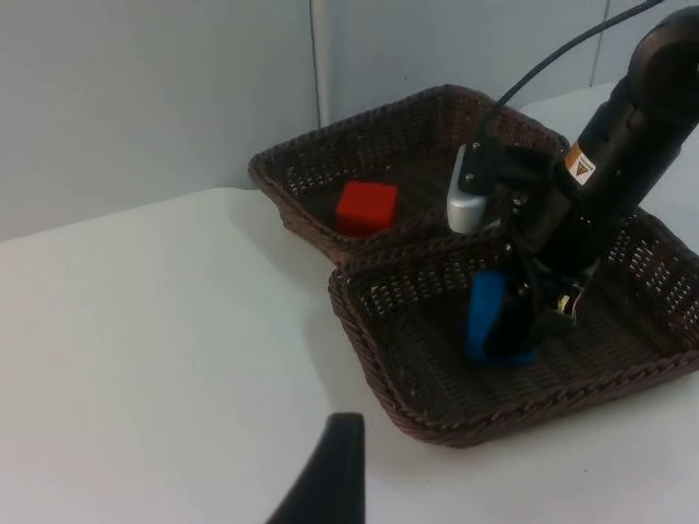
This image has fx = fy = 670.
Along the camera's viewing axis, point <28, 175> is 66.1 cm out.
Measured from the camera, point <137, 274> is 65.0 cm away.
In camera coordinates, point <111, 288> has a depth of 63.5 cm.
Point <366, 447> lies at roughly 49.2 cm from the camera.
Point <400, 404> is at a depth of 44.2 cm.
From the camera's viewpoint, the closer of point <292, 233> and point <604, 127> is point <604, 127>.
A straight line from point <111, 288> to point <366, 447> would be 29.9 cm long.
